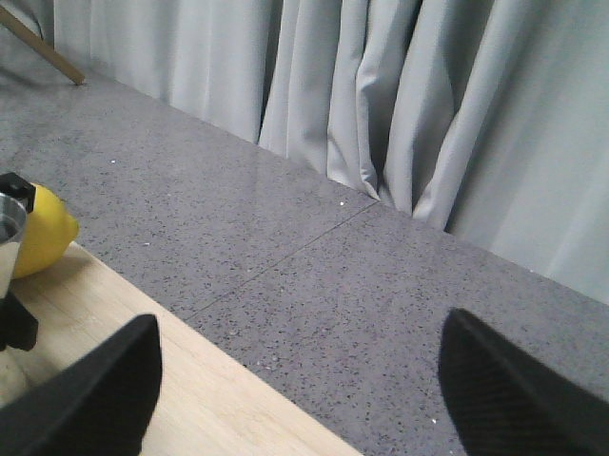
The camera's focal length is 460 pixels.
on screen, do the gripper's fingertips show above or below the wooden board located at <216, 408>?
above

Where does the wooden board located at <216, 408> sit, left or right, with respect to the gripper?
left

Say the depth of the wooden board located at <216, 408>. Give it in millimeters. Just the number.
258

